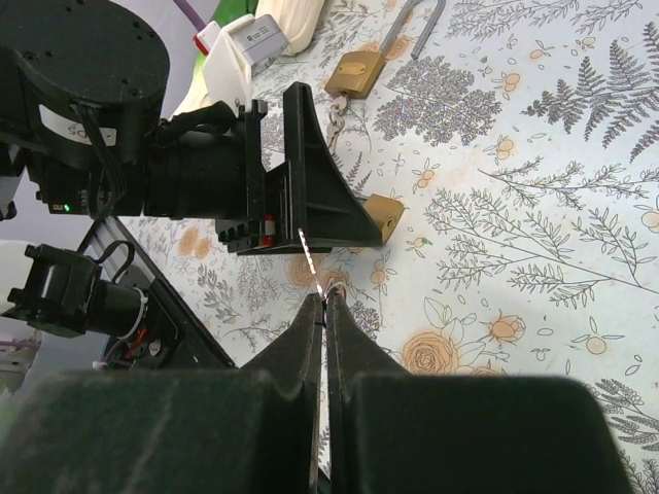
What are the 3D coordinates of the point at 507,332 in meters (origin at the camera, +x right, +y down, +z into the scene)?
(0.108, 0.050, 0.246)

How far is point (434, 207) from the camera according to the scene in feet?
1.019

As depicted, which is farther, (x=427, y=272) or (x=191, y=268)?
(x=191, y=268)

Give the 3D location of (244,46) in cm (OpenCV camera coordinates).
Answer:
(-5.6, -13.4, 26.3)

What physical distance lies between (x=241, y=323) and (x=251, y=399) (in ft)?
1.231

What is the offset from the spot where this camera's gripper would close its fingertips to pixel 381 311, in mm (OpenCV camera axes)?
(40, 26, 156)

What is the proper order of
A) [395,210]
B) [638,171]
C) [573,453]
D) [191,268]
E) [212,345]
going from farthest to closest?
[191,268]
[212,345]
[395,210]
[638,171]
[573,453]

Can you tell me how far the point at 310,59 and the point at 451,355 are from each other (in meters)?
0.398

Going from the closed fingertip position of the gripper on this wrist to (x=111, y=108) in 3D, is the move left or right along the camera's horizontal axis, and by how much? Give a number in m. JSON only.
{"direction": "left", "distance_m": 0.087}

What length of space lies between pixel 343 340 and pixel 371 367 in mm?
17

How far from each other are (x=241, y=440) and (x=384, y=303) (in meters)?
0.280

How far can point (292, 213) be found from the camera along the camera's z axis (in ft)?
0.775

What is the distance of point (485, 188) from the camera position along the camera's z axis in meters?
0.289

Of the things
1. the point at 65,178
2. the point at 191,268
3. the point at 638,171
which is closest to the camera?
the point at 65,178

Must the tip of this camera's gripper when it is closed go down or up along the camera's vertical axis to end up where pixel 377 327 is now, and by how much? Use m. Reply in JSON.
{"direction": "down", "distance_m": 0.038}

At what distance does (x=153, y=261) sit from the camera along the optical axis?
552 millimetres

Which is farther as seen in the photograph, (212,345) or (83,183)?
(212,345)

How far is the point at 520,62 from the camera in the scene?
0.310m

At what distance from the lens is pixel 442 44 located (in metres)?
0.368

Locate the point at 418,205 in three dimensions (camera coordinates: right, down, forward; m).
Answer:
(0.070, -0.036, 0.320)

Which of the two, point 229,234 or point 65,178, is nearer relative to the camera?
point 65,178

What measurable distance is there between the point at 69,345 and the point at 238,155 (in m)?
0.551

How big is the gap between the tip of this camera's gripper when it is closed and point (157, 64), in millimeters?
125

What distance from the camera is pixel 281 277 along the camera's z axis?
385mm

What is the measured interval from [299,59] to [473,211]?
34.0 centimetres

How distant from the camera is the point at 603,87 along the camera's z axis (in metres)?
0.264

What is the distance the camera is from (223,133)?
264mm
